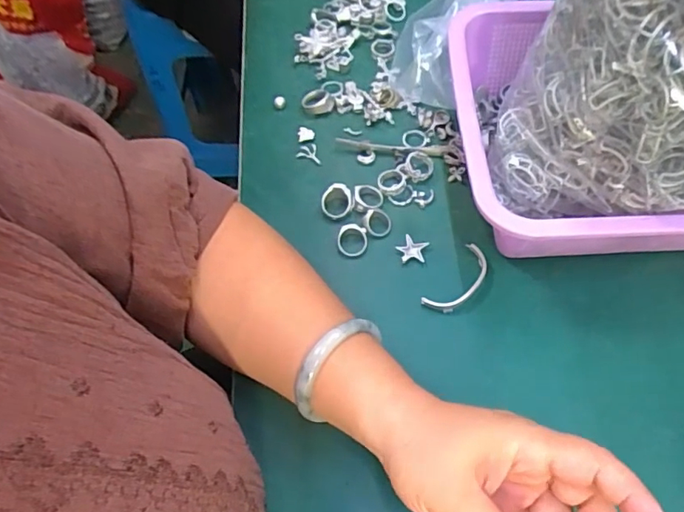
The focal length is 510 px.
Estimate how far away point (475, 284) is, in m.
0.379
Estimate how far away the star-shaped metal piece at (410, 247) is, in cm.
39.4
